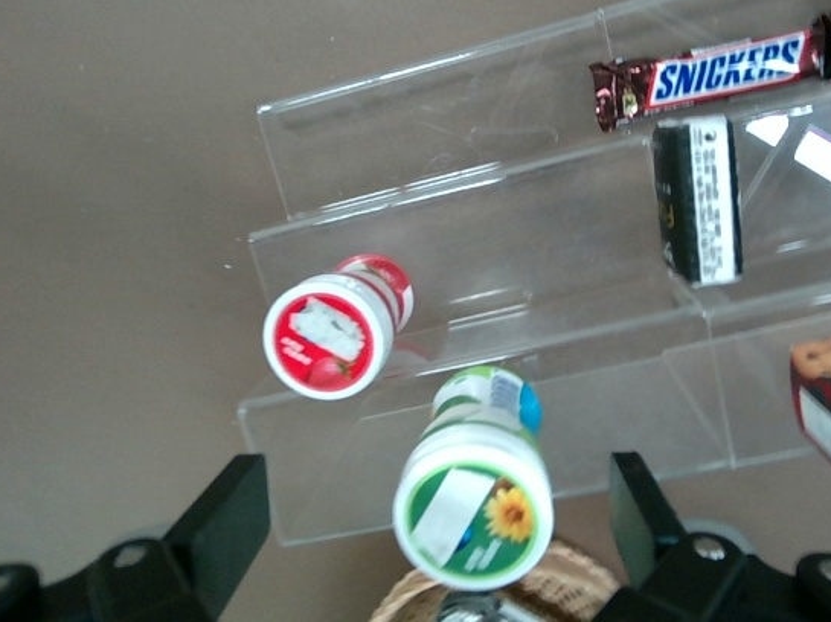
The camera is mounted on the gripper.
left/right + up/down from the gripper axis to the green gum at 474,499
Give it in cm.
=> 1 centimeter right and 3 centimeters down.
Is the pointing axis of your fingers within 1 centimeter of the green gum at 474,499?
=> No.
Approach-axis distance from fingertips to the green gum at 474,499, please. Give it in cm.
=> Approx. 4 centimeters.
